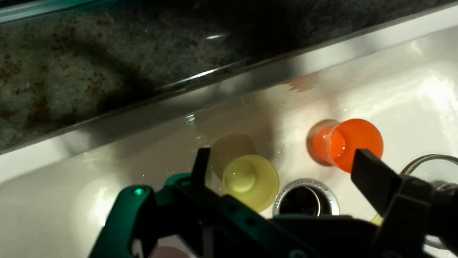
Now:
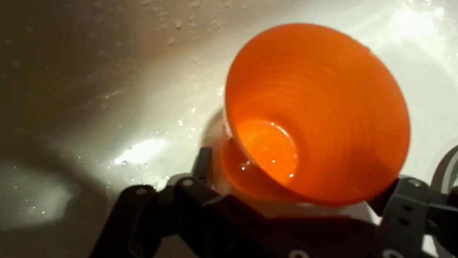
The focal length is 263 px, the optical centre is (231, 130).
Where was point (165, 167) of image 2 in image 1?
[296, 141]
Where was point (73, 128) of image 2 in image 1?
[266, 121]
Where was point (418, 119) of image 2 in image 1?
[411, 139]
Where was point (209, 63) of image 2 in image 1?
[320, 100]
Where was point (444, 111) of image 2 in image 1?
[427, 138]
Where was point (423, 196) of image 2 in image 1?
on the gripper
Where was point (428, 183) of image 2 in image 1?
[402, 168]
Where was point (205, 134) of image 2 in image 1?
[312, 131]
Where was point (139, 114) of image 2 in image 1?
[289, 118]
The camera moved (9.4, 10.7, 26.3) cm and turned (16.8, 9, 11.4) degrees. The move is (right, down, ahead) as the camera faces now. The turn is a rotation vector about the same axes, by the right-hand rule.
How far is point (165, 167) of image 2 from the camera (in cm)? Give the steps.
Same point in image 1: (296, 141)
Lens distortion: small
Corrected for the turn = (296, 141) rotated by (-16.8, -9, -11.4) degrees = (264, 210)
Disparity in x = 264 - 165 = 99 px
Pixels from centre = 264 - 231 = 33 px
Depth = (focal length * move right - pixels from centre * move ahead) / disparity = (263 * 9.4 - 33 * 26.3) / 99 = (2472.2 - 867.9) / 99 = 1604.3 / 99 = 16.2 cm
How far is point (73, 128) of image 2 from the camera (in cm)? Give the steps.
Same point in image 1: (266, 121)
Lens distortion: small
Corrected for the turn = (266, 121) rotated by (-16.8, -9, -11.4) degrees = (230, 196)
Disparity in x = 230 - 73 = 157 px
Pixels from centre = 230 - 231 = -1 px
Depth = (focal length * move right - pixels from centre * move ahead) / disparity = (263 * 9.4 - (-1) * 26.3) / 157 = (2472.2 - (-26.3)) / 157 = 2498.5 / 157 = 15.9 cm
